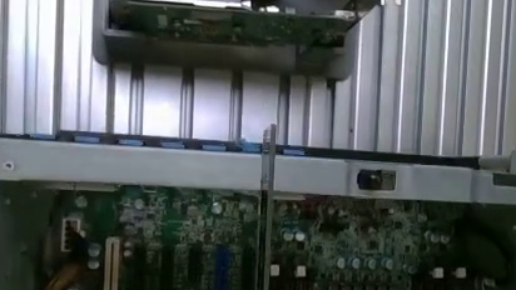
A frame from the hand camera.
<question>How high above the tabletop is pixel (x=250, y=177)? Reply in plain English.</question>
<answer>Pixel (x=250, y=177) is 0.170 metres above the tabletop.</answer>
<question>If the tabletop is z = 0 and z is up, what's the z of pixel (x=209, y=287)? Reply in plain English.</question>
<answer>Measured up from the tabletop, pixel (x=209, y=287) is at 0.019 metres.</answer>
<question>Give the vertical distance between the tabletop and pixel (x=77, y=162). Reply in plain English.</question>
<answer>Measured up from the tabletop, pixel (x=77, y=162) is at 0.170 metres.</answer>
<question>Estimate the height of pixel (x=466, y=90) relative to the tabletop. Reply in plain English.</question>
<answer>Pixel (x=466, y=90) is 0.000 metres above the tabletop.</answer>
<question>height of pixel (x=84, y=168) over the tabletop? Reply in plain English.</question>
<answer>Pixel (x=84, y=168) is 0.170 metres above the tabletop.</answer>
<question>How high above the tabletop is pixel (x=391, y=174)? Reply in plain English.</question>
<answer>Pixel (x=391, y=174) is 0.169 metres above the tabletop.</answer>
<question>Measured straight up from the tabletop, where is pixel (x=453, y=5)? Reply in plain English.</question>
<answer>Relative to the tabletop, the height of pixel (x=453, y=5) is 0.000 metres.</answer>
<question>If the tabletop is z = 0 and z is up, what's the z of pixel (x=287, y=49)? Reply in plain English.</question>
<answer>Pixel (x=287, y=49) is 0.016 metres above the tabletop.</answer>
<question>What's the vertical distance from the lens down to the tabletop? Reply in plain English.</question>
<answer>The camera is 0.390 metres above the tabletop.</answer>
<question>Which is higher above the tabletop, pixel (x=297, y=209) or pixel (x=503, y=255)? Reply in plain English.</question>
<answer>The one that's higher is pixel (x=503, y=255).</answer>
